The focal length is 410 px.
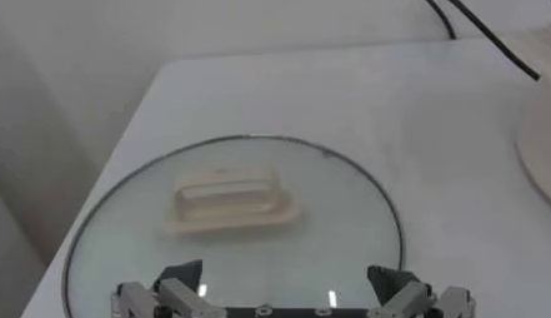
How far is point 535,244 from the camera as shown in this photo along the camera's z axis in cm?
32.5

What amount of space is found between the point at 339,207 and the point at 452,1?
30.0 centimetres

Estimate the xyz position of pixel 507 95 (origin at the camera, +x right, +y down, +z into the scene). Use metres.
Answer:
(0.282, -0.076, 0.506)

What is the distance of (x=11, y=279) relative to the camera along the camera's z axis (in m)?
0.671

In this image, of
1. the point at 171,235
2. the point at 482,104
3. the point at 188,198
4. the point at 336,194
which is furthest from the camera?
the point at 482,104

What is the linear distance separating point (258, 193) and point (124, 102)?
0.485m

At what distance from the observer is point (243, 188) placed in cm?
31.0

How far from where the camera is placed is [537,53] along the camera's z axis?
0.997 ft

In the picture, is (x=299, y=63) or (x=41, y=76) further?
(x=41, y=76)

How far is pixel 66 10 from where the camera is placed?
2.027 ft

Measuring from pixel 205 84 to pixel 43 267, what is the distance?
490 mm

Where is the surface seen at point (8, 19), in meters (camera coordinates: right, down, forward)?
(-0.414, -0.215, 0.626)

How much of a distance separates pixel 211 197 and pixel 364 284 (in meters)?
0.133

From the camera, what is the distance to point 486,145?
1.411 feet

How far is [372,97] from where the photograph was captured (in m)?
0.523

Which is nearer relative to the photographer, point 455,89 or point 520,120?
point 520,120

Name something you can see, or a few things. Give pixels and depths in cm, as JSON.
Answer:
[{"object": "white handle", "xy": [231, 203], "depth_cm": 32.2}]

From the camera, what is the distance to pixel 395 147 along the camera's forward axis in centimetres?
43.9
